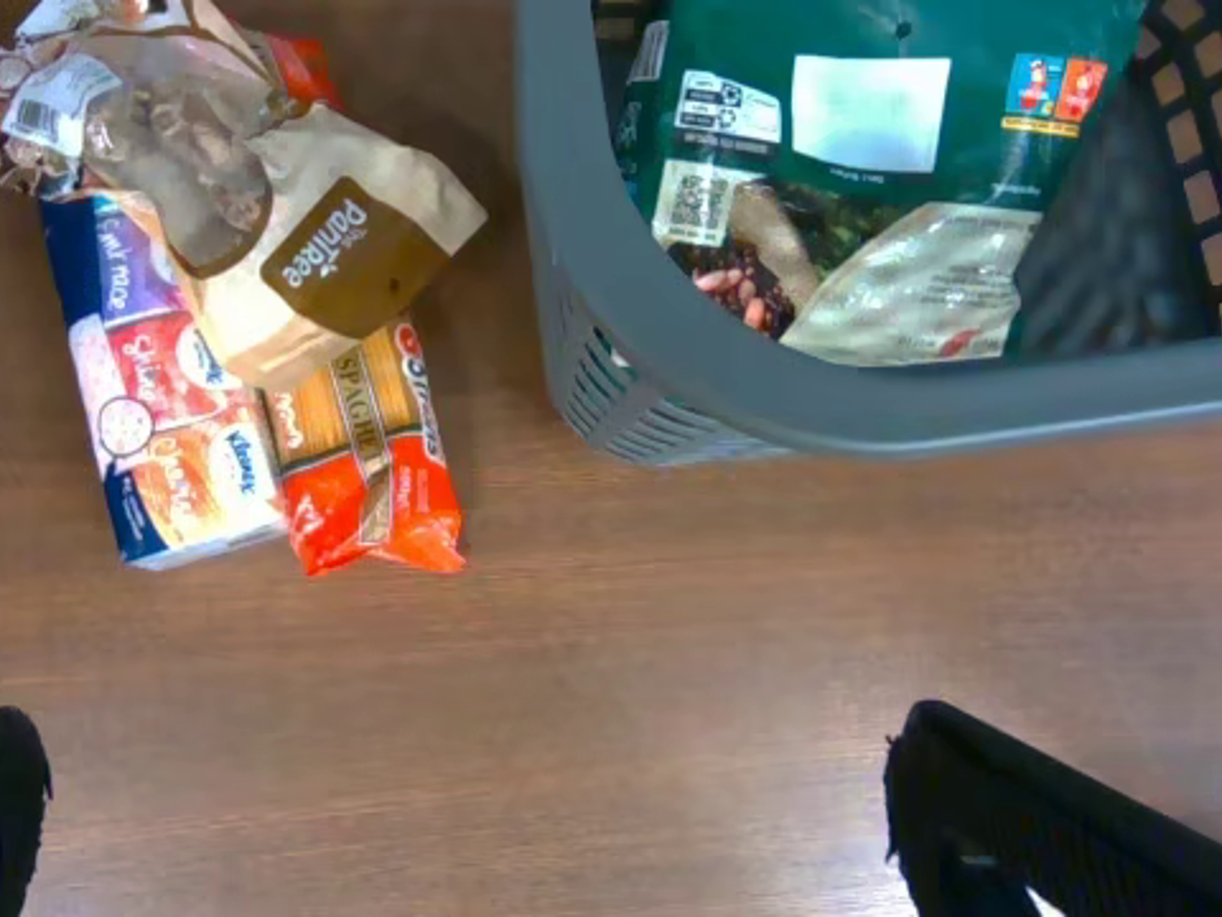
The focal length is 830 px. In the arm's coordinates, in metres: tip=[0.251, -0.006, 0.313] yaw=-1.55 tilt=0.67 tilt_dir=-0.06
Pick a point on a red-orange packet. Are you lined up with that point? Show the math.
Red-orange packet: pixel (370, 495)
Spot straight below the gripper: (448, 668)
Offset right in the picture ≈ -0.038 m
Offset up in the picture ≈ 0.079 m
Picture right, in the arm's axes = (cos(yaw), sin(yaw)) = (cos(-1.55), sin(-1.55)) = (0.021, -1.000)
Picture up, in the arm's axes = (-sin(yaw), cos(yaw)) = (1.000, 0.021)
Move = offset right × picture right + offset up × picture up = -0.038 × (0.021, -1.000) + 0.079 × (1.000, 0.021) = (0.078, 0.040) m
Target = tip + move = (0.251, -0.006) + (0.078, 0.040) = (0.329, 0.034) m
Distance to move = √(0.078² + 0.040²) = 0.088 m
Lined up (within 0.02 m)? 0.088 ≥ 0.02, so no
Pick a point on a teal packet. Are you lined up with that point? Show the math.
Teal packet: pixel (851, 131)
Spot straight below the gripper: (448, 668)
Offset right in the picture ≈ 0.160 m
Offset up in the picture ≈ 0.220 m
Picture right, in the arm's axes = (cos(yaw), sin(yaw)) = (cos(-1.55), sin(-1.55)) = (0.021, -1.000)
Picture up, in the arm's axes = (-sin(yaw), cos(yaw)) = (1.000, 0.021)
Move = offset right × picture right + offset up × picture up = 0.160 × (0.021, -1.000) + 0.220 × (1.000, 0.021) = (0.223, -0.155) m
Target = tip + move = (0.251, -0.006) + (0.223, -0.155) = (0.474, -0.161) m
Distance to move = √(0.223² + (-0.155)²) = 0.272 m
Lined up (within 0.02 m)? 0.272 ≥ 0.02, so no
